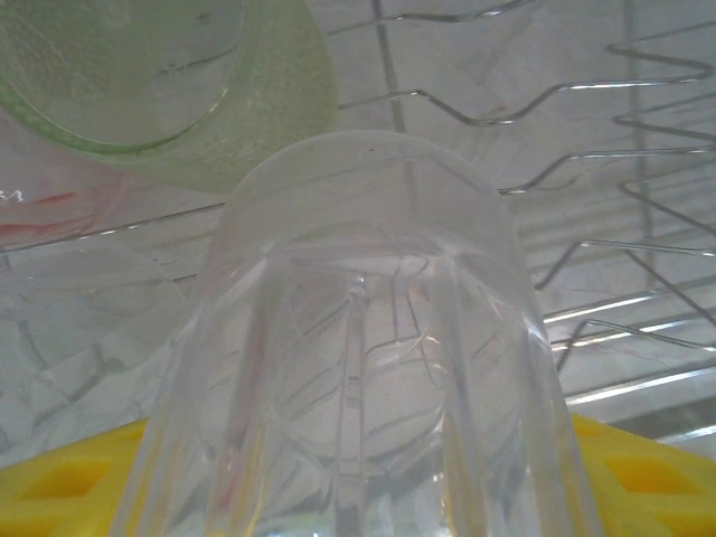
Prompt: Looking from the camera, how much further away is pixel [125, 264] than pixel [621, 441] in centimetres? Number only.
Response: 15.9

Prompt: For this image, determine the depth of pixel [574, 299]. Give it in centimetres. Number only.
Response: 24.4

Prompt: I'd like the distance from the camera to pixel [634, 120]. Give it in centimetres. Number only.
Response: 22.5

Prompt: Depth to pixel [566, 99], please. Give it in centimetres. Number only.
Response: 22.2

